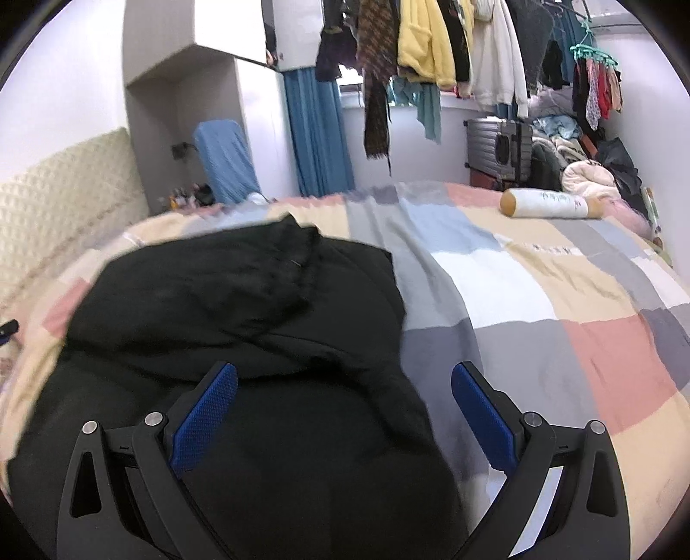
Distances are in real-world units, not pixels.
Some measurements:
### How far does the spot at pixel (308, 100) sit from the spot at pixel (351, 206)?
They're about 57.5 in apart.

### At what distance from the camera does the spot at pixel (351, 206) appear?
24.8 in.

### Let me know the depth of the spot at pixel (308, 100).
It's 60.0 in away.

